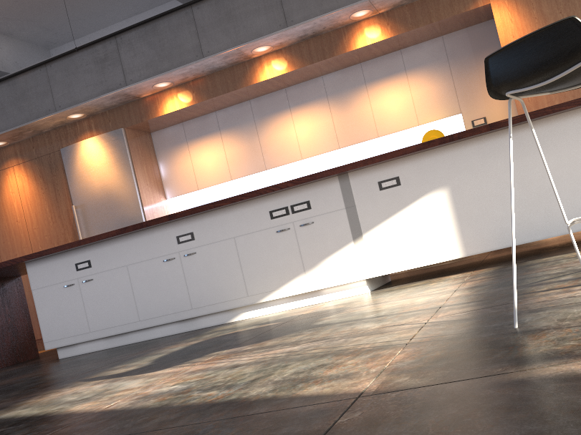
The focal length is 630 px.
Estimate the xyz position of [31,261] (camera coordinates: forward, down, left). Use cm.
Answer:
(582, 40, 230)

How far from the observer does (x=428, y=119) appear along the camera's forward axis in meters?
7.13

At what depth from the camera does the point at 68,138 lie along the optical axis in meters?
8.25

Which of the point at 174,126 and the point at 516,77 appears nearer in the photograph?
the point at 516,77

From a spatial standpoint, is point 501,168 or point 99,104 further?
point 99,104

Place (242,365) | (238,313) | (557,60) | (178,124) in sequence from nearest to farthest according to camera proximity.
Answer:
(557,60)
(242,365)
(238,313)
(178,124)

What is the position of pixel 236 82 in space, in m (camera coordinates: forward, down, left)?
(7.39, -1.54, 0.61)

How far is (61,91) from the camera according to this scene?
766 centimetres

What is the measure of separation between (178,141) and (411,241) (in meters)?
4.55

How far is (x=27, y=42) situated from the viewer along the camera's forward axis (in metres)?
8.62

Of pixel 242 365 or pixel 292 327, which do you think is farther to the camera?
pixel 292 327

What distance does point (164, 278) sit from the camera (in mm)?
5324

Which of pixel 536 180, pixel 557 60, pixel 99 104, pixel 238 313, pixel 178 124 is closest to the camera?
pixel 557 60

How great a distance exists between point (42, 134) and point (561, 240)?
640 centimetres

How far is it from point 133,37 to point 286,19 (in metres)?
1.84

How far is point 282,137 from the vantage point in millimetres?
7783

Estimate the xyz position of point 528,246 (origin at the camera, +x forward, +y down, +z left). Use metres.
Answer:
(5.62, 0.26, -2.15)

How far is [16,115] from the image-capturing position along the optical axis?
7.91m

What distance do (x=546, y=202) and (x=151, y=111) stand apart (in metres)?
5.07

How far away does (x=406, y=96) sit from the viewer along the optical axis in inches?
284

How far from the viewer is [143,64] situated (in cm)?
725

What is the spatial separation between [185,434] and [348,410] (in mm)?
436

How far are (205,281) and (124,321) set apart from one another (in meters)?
0.86
